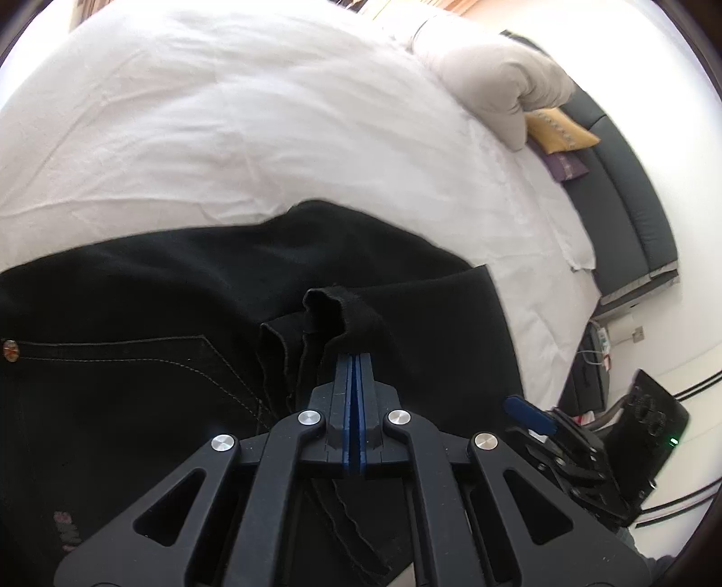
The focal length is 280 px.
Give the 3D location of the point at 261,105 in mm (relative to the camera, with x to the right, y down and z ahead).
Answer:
(-90, -178, 209)

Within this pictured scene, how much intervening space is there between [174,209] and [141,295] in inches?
2.38

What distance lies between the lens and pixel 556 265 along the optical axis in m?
0.646

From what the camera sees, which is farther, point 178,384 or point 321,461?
point 178,384

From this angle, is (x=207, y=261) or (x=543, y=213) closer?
(x=207, y=261)

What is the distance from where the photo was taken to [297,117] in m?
0.230

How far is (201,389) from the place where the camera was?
0.108 meters

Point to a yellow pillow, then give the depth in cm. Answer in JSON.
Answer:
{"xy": [560, 131], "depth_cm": 92.1}

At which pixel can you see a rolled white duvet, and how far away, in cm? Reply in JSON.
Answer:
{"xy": [492, 86], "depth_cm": 66.2}

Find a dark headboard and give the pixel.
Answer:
[627, 217]

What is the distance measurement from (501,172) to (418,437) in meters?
0.790

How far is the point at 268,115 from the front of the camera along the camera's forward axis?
0.209 metres

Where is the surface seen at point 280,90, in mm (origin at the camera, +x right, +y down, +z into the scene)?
(-82, -219, 235)

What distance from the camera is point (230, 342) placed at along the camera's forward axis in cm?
12.3

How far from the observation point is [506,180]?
63.8 cm

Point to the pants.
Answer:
(334, 307)

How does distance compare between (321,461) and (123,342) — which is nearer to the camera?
(321,461)

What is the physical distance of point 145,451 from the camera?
0.267 ft

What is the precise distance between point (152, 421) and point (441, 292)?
8.37 inches

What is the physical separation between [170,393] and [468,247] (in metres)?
0.326

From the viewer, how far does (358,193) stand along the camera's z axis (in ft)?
0.756
